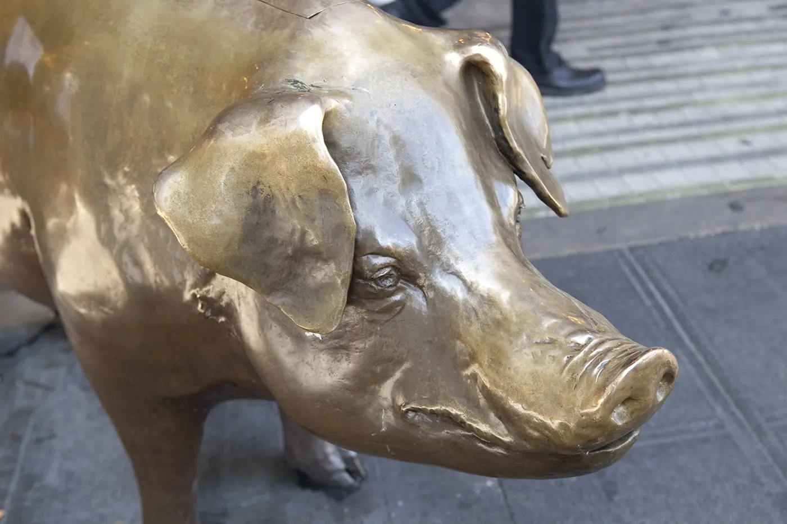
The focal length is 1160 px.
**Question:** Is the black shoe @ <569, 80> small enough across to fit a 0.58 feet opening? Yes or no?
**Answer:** yes

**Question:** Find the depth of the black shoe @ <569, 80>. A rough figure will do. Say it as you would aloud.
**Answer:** thirteen feet

